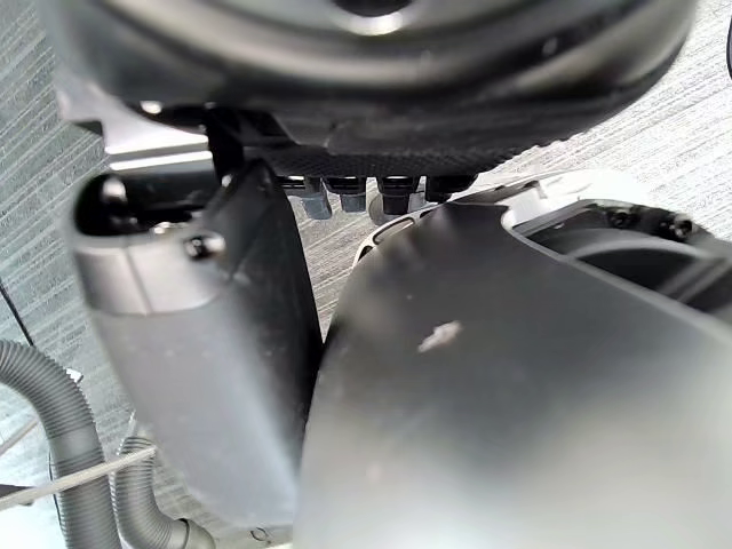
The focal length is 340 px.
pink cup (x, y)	pink cup not found
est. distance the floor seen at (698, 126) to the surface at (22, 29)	51 in
